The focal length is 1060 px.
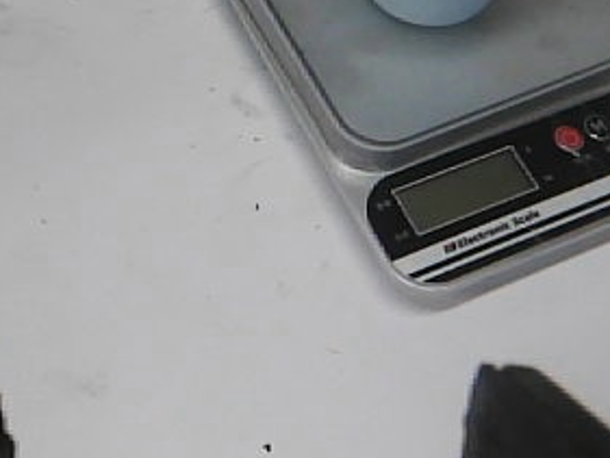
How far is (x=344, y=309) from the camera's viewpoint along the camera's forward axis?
403 mm

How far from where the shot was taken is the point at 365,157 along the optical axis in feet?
1.313

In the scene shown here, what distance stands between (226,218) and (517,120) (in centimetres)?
12.3

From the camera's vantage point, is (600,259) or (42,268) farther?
(600,259)

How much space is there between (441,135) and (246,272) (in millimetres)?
90

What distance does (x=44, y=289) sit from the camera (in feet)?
1.292

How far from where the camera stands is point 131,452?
1.210ft

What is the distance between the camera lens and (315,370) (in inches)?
15.36

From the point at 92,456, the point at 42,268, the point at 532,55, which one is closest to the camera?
the point at 92,456

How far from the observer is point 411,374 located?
1.291 feet

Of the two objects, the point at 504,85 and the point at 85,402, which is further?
the point at 504,85

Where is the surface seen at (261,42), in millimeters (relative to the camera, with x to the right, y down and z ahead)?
(-18, -77, 434)

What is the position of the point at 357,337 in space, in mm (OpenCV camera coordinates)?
(19, 40, 398)

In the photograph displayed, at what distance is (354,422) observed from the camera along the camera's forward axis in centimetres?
38.3

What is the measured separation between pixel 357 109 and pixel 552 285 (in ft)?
0.335

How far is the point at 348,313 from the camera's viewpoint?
15.83 inches

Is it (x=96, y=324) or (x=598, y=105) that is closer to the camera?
(x=96, y=324)

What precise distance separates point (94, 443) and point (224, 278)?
7.8 cm

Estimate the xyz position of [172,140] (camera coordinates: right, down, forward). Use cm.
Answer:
(-5.4, -3.6, 43.0)

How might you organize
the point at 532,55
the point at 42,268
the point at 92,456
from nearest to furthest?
the point at 92,456 → the point at 42,268 → the point at 532,55

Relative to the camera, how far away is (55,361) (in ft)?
1.250

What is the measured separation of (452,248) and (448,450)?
72mm

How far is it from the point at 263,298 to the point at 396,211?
0.059 m
